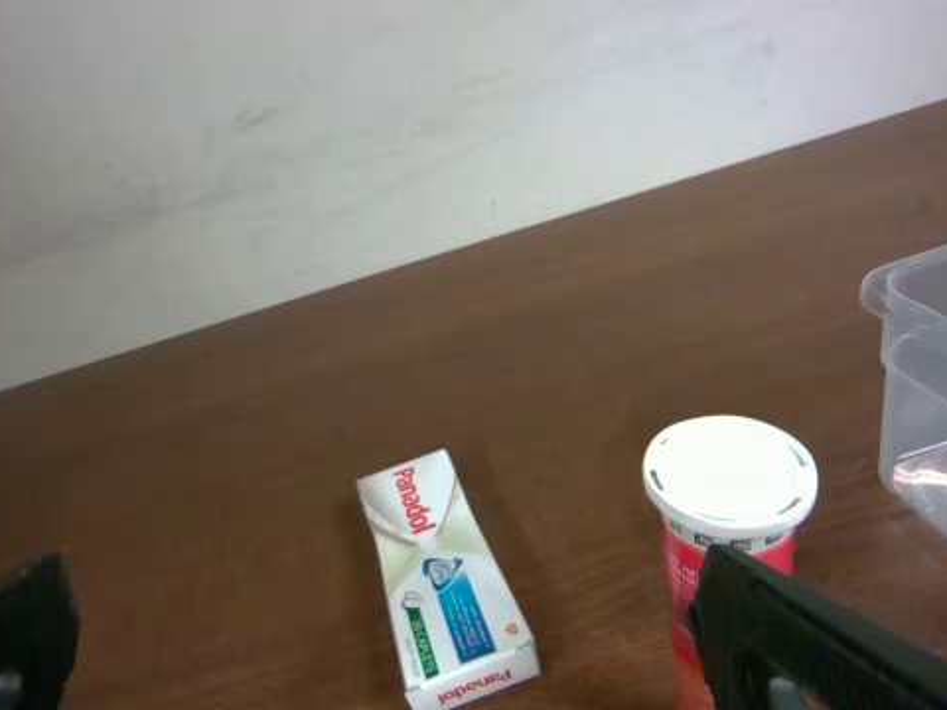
> Sideways move to line up with the white cap, please. In inches, please. Round it.
right by 3in
> From the camera, how far is the white Panadol box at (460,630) in inches? Round it.
roughly 10in
> how do i move the hand so it points straight at the white Panadol box, left/right and up/down
In inches, please. Round it.
right by 1in, down by 5in
> Along the line the hand is pointing, how far ahead of the fingertips does the white cap lie in inches? Round it.
roughly 2in
